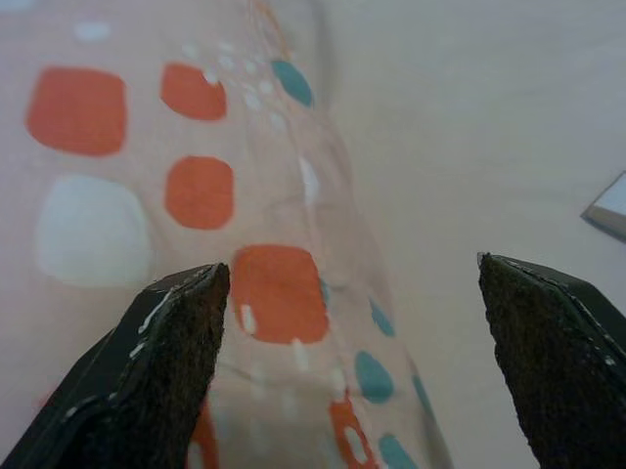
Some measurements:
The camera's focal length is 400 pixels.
Comparing the spot at <90, 166> with the spot at <481, 126>, the nearer to the camera is the spot at <90, 166>.
The camera sees the spot at <520, 117> at a depth of twenty-six centimetres.
Seen from the camera, the spot at <333, 407> lies at a depth of thirteen centimetres.
The spot at <586, 249> appears at a camera distance of nineteen centimetres.
The depth of the spot at <470, 198> is twenty-three centimetres.
Measured point to point, the spot at <586, 249> and the spot at <448, 210> are seven centimetres apart.
